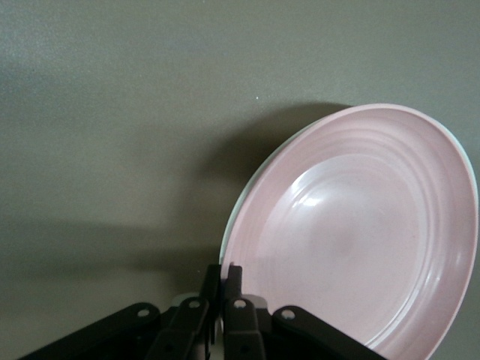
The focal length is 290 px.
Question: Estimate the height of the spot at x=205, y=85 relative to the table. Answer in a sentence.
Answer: Its height is 0.0 centimeters.

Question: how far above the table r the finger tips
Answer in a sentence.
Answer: The drop is 3.0 centimeters.

